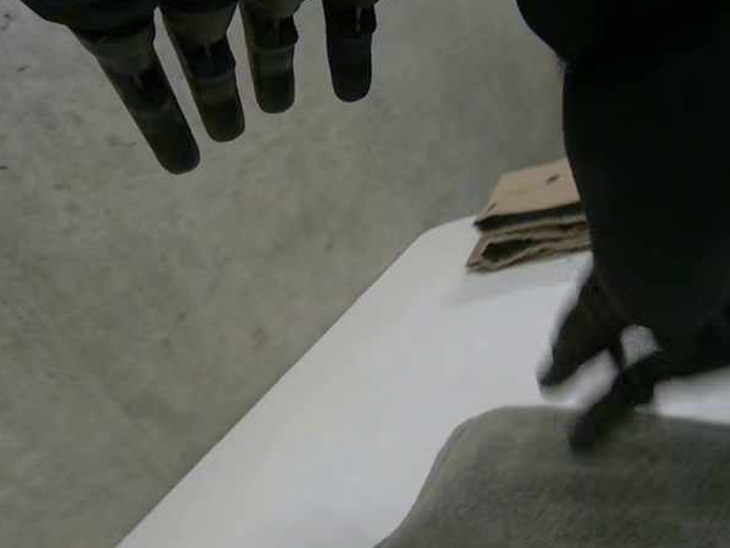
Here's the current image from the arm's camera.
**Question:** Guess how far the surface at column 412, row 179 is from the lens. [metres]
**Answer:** About 0.997 metres.

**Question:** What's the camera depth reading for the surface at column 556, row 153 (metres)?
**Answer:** About 1.462 metres.

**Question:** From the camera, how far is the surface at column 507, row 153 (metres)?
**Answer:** About 1.263 metres.

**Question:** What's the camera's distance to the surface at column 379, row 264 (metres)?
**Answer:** About 0.901 metres.

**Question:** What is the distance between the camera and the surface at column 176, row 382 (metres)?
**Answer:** About 0.628 metres.

